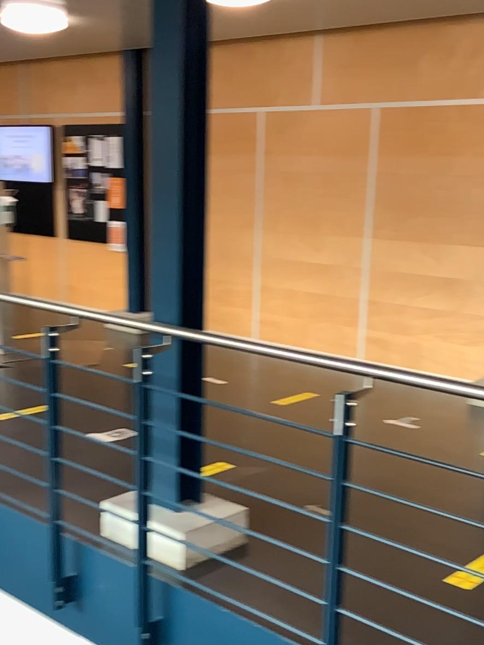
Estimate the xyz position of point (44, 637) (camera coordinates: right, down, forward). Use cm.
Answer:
(-89, 142, 389)

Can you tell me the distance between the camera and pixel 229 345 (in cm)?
304

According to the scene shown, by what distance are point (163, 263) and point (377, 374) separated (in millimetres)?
1145

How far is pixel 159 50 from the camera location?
3.45 meters

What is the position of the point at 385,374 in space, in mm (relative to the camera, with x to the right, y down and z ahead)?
(436, 158, 2631)

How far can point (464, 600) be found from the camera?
3.04m

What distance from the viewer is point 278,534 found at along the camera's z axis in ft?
11.9

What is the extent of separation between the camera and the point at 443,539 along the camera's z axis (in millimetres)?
3779

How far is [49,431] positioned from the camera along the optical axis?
360 cm

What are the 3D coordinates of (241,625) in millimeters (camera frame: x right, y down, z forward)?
(0, 1062, 3006)

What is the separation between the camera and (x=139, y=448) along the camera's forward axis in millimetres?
3249

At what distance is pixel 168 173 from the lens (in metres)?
3.42

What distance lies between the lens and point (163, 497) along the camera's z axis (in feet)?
11.2
